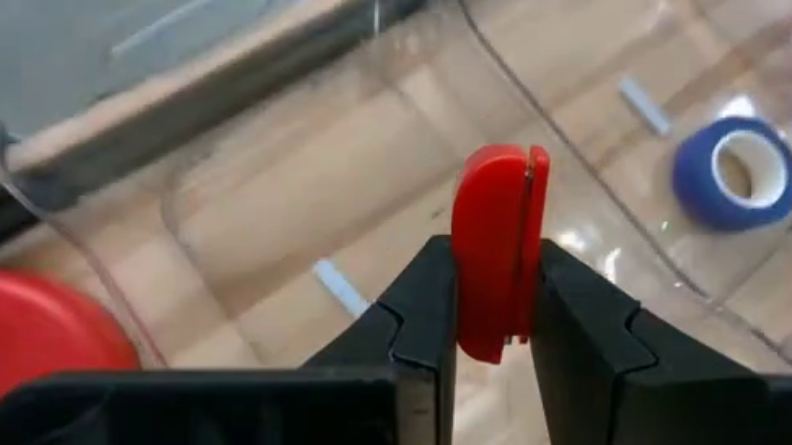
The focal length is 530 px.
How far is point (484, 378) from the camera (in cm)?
27.2
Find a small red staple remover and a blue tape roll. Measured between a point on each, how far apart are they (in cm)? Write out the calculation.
Small red staple remover: at (499, 250), depth ≈ 9.2 cm
Blue tape roll: at (739, 175), depth ≈ 29.8 cm
Difference across the image ≈ 15.9 cm
Depth difference = 29.8 - 9.2 = 20.6 cm
Distance = sqrt(difference across the image^2 + depth difference^2) = sqrt(15.9^2 + 20.6^2) = 26.0 cm
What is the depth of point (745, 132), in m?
0.29
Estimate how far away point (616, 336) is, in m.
0.07
